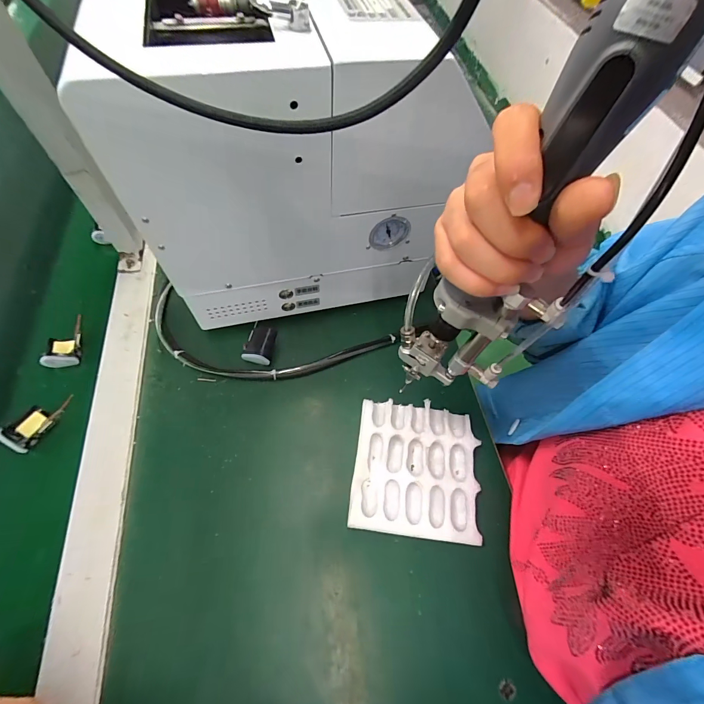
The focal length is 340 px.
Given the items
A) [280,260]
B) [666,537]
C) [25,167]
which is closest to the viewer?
[666,537]

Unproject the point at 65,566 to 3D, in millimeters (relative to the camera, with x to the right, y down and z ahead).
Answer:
(-265, 199, 318)

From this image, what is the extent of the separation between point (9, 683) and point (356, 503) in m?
0.31

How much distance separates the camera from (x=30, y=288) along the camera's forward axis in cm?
48.9

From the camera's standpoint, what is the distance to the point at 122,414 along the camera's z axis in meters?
0.39

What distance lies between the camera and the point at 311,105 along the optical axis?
9.55 inches

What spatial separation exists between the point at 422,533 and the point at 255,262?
320 millimetres

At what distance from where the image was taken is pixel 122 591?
306mm

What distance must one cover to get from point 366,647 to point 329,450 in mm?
176

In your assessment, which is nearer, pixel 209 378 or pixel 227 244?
pixel 227 244

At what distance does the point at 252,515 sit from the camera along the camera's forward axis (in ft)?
1.14

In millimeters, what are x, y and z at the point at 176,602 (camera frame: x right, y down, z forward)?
(-158, 225, 308)

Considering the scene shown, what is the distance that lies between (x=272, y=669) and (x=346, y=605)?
7.8 cm

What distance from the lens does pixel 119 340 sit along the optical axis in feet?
1.44

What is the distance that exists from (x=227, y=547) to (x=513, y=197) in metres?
0.37

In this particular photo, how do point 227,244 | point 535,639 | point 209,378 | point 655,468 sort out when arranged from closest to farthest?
point 655,468, point 535,639, point 227,244, point 209,378

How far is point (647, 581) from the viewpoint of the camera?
0.19m

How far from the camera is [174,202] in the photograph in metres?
0.28

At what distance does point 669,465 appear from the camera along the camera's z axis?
0.683ft

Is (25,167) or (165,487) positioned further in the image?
(25,167)

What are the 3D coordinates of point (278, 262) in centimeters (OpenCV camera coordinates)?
(-7.8, -9.5, 36.4)

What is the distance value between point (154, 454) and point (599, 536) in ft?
1.33

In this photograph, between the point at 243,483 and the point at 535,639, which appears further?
the point at 243,483
